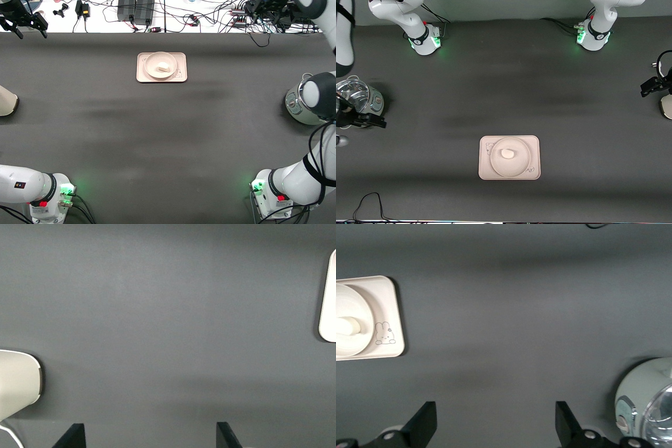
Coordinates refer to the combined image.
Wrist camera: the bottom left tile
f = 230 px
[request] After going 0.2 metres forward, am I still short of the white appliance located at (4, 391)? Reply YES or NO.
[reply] YES
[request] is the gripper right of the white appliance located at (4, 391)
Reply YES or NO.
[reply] YES
